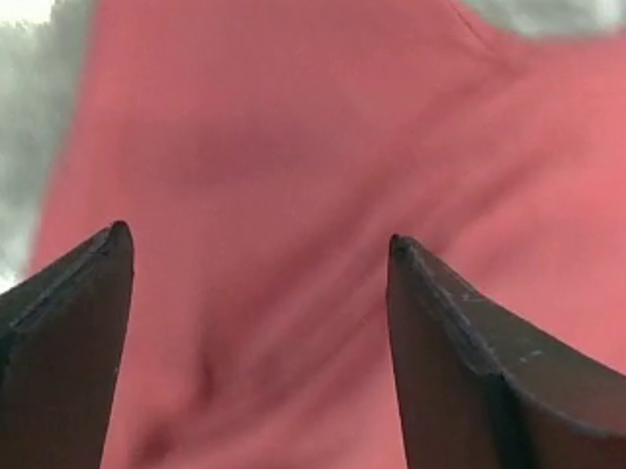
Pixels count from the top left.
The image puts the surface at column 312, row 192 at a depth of twenty-six centimetres.
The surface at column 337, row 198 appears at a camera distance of twenty-six centimetres.
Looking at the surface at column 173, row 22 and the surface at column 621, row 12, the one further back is the surface at column 621, row 12.
